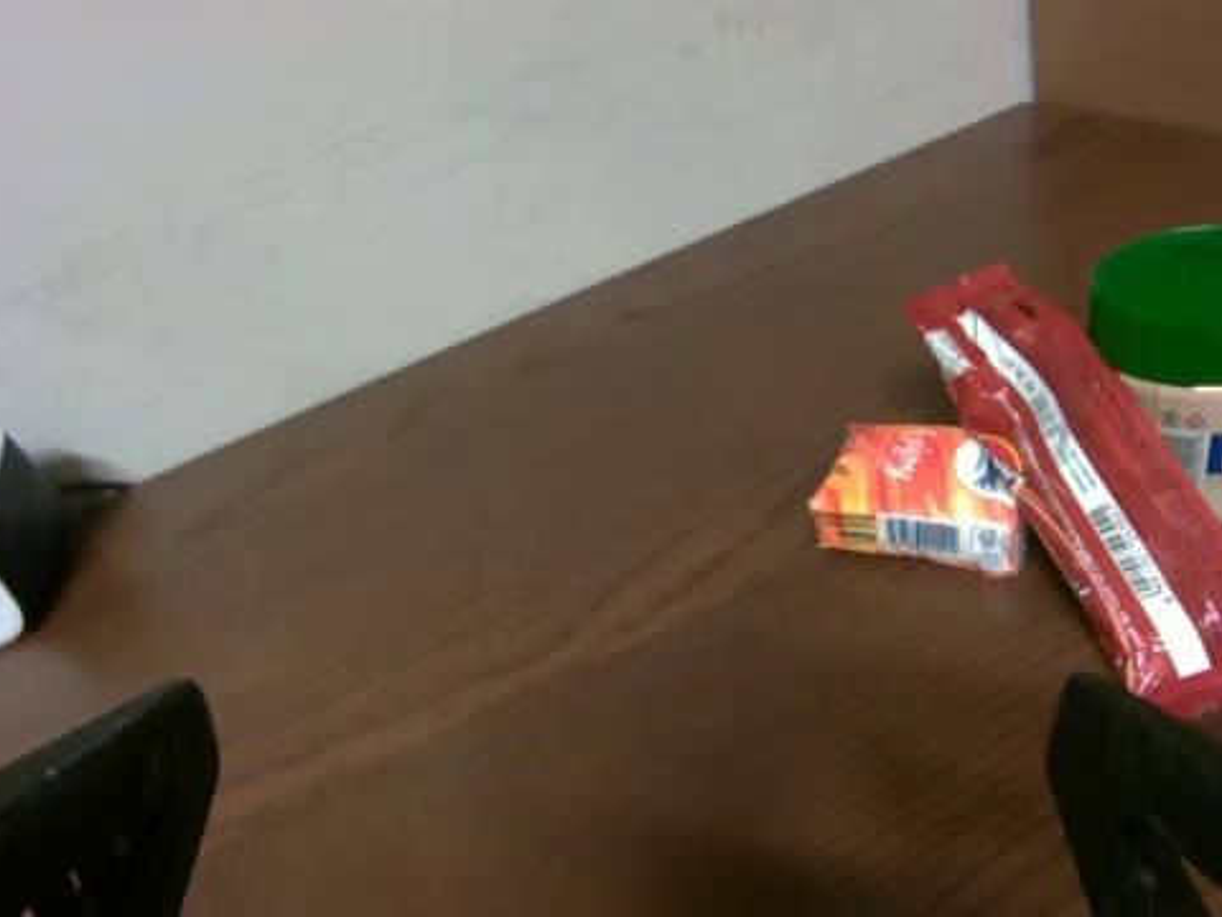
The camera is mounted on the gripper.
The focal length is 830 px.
- the small orange box width across: 2.6 inches.
